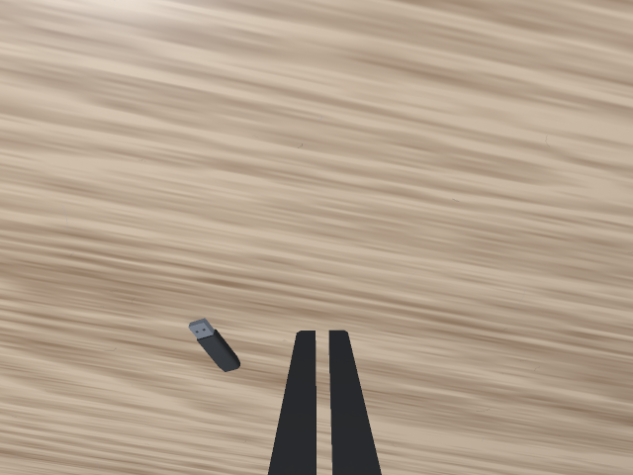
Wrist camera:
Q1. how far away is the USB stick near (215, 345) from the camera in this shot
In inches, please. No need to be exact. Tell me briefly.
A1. Around 13 inches.

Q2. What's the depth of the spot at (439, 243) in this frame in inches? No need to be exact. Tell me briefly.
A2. Close to 11 inches.

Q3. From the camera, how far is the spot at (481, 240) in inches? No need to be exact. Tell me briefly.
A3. I'd say 11 inches.

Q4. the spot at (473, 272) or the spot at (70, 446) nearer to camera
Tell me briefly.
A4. The spot at (473, 272) is nearer.

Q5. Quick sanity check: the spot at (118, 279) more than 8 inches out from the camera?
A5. yep

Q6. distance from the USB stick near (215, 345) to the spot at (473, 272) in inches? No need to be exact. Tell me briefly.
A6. Somewhere around 7 inches.

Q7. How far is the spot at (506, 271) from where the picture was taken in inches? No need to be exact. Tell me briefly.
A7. That's 12 inches.

